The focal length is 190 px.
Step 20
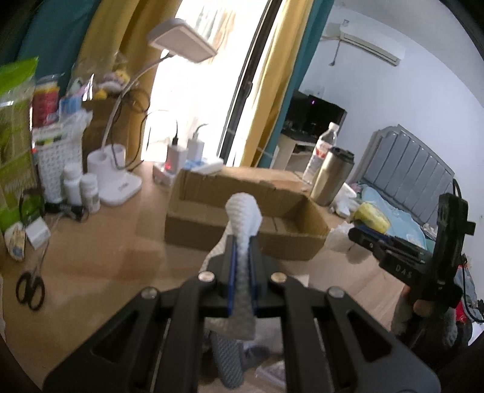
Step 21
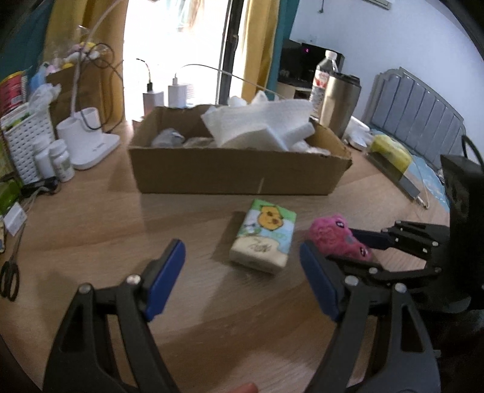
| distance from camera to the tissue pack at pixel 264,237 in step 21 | 15 cm |
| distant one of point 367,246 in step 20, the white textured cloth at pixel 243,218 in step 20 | point 367,246 in step 20 |
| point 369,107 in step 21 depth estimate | 154 cm |
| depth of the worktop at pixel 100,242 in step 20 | 21 cm |
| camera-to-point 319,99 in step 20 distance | 168 cm |
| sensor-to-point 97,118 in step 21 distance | 24 cm |
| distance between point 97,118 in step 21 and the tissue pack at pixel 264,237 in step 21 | 34 cm |
